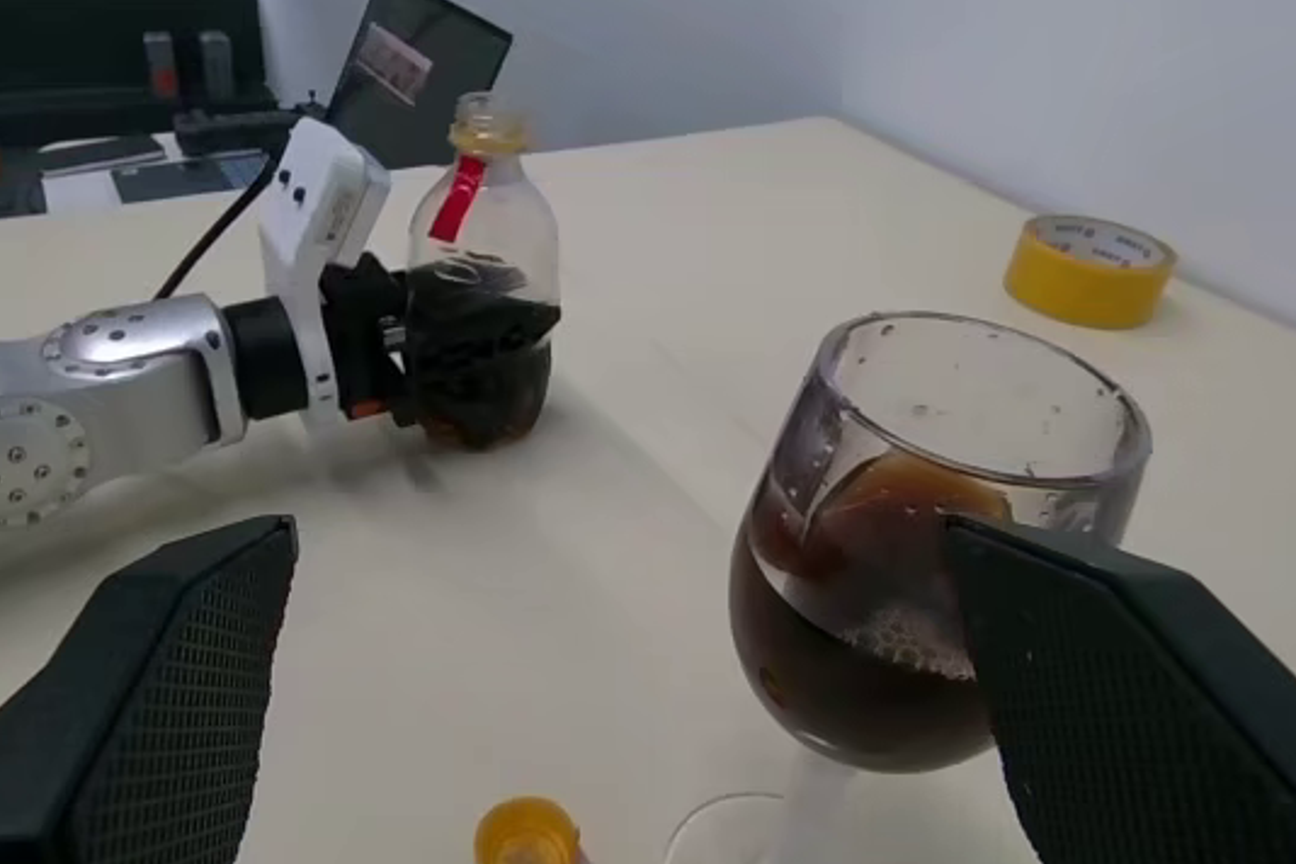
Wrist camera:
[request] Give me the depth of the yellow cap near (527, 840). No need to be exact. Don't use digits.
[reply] twenty-nine centimetres
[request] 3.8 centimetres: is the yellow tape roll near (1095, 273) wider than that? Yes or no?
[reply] yes
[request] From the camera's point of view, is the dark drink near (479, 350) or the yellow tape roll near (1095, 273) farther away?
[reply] the yellow tape roll
